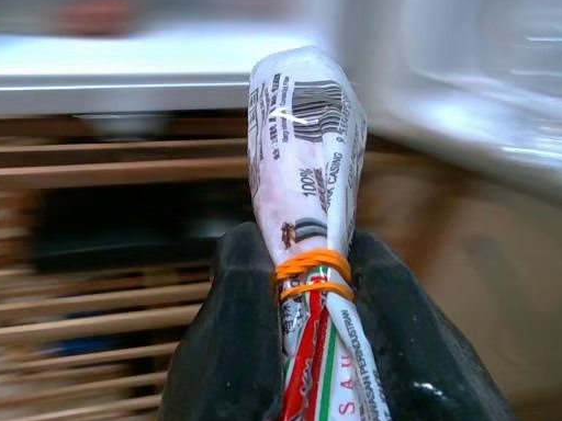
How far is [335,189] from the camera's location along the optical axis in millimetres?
85

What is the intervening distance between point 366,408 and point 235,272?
0.028 m

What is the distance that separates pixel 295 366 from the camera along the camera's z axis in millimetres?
64

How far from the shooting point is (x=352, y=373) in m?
0.063

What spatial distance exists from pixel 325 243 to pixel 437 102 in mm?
271

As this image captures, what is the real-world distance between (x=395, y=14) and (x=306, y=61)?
0.281 metres

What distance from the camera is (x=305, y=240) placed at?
78mm

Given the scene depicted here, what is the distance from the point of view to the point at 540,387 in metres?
0.924

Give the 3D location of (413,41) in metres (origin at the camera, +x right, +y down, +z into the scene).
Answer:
(0.099, -0.128, 0.337)

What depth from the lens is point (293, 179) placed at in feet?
0.285

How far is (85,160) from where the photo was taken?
1.189ft

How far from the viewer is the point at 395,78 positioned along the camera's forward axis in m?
0.362

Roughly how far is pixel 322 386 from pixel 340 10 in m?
0.418

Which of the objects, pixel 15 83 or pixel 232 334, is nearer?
pixel 232 334

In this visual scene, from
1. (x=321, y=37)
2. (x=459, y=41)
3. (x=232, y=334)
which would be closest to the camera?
(x=232, y=334)

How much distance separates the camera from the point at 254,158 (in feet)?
0.321

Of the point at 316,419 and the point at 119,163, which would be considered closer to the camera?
the point at 316,419

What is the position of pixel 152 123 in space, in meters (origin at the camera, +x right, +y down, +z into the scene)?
(-0.111, -0.075, 0.378)

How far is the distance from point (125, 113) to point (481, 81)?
27.5 centimetres

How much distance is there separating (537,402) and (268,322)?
43.32 inches

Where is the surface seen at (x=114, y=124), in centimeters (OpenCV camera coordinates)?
(-14.1, -7.3, 37.1)

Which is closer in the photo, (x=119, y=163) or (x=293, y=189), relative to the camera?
(x=293, y=189)

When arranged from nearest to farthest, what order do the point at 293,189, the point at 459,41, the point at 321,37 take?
the point at 293,189
the point at 459,41
the point at 321,37
